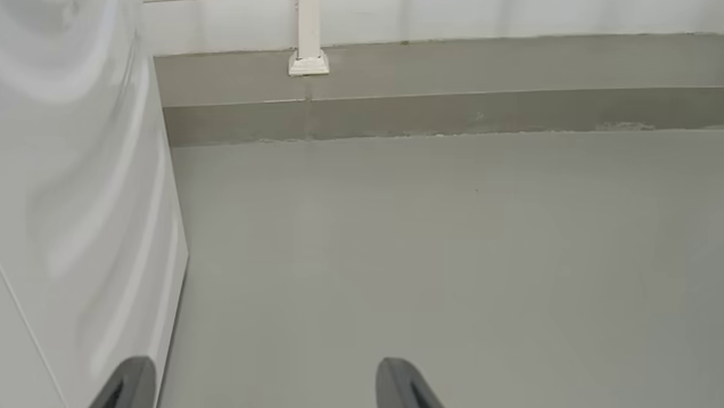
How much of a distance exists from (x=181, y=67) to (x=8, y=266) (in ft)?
2.788

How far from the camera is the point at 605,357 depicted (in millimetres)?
606

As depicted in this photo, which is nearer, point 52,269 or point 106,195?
point 52,269

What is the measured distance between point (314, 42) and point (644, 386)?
67.9cm

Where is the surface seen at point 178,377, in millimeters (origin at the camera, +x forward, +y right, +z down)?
(545, -190, 180)

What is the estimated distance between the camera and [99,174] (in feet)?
1.253

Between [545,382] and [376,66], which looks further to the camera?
[376,66]

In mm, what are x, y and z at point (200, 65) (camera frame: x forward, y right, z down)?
(1039, -299, -257)

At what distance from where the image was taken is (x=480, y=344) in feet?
2.008

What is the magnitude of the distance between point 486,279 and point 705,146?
1.587 feet

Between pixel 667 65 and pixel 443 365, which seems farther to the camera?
pixel 667 65

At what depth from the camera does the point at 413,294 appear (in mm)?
672

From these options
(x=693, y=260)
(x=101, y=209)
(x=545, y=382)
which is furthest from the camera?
(x=693, y=260)

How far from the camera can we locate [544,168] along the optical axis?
911mm

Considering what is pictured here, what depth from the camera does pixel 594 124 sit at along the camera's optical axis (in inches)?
40.36

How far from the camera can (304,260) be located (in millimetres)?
714

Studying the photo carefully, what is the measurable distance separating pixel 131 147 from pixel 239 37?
0.629 m

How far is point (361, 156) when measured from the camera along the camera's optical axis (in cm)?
93.0

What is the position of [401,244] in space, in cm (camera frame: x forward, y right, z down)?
(74.9, 4.7, 5.3)

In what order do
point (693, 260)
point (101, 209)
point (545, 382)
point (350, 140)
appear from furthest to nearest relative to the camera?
point (350, 140), point (693, 260), point (545, 382), point (101, 209)

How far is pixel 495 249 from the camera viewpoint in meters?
0.747

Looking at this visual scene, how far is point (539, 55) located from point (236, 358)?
0.821 m

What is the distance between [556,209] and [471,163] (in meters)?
0.148
